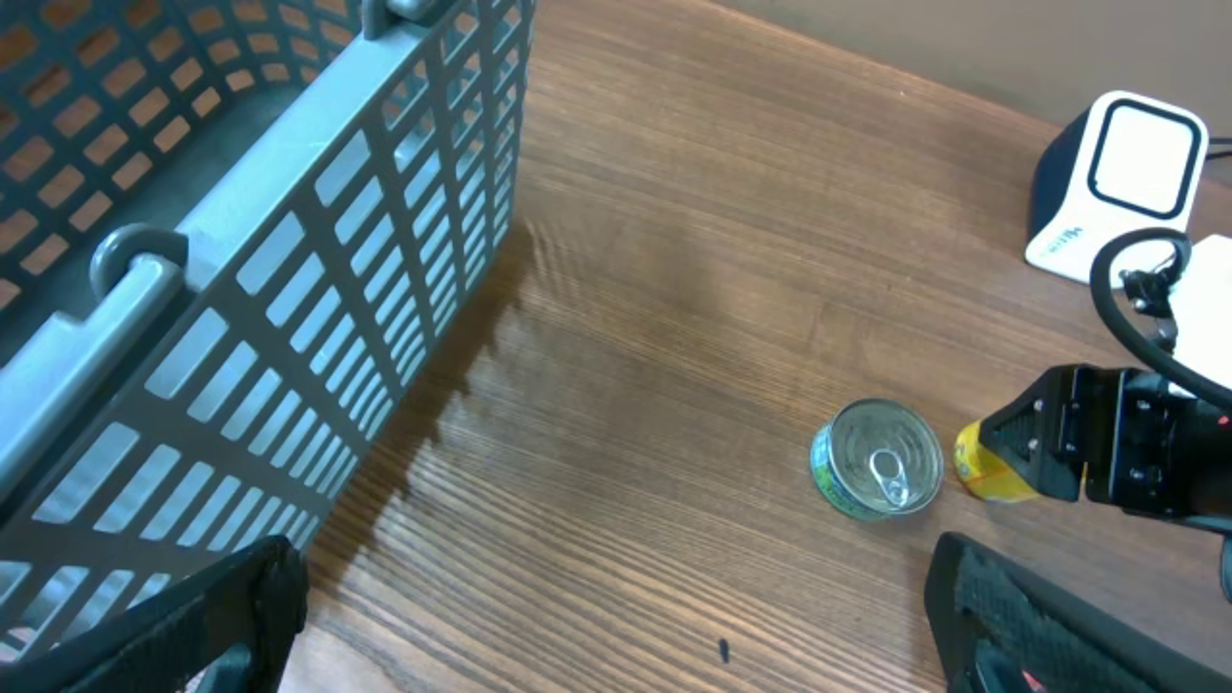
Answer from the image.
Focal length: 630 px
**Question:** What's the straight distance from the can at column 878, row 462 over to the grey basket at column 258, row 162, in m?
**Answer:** Close to 0.367 meters.

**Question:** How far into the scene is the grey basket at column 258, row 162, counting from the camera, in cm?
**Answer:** Close to 15.0 centimeters.

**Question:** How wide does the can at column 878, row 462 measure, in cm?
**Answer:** roughly 7.5 centimeters

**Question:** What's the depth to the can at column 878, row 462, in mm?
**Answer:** I'd say 391 millimeters.

